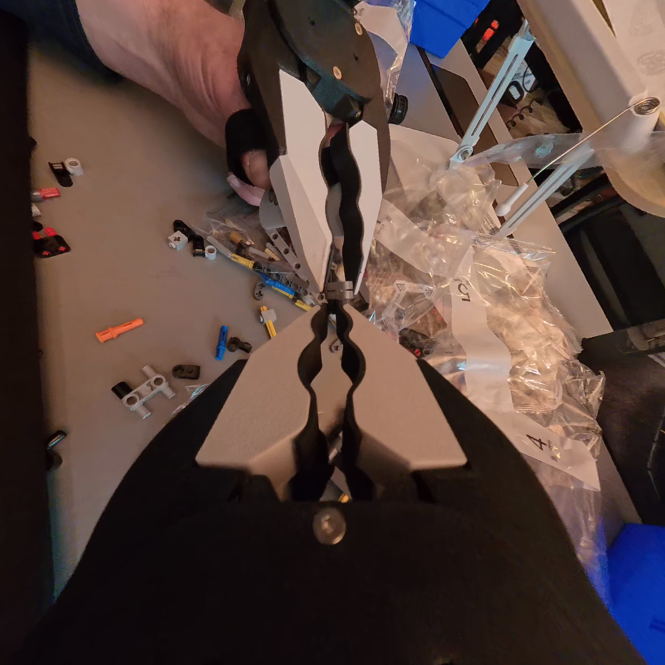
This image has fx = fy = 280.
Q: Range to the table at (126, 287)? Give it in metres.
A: 0.183 metres
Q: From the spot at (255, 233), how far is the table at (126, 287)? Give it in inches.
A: 4.0 inches
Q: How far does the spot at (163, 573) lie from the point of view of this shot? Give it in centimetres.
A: 4.4 centimetres
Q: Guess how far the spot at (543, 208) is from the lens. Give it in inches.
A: 19.5 inches
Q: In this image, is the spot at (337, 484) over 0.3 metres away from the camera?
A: no
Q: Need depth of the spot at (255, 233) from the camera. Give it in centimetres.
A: 23.0 centimetres
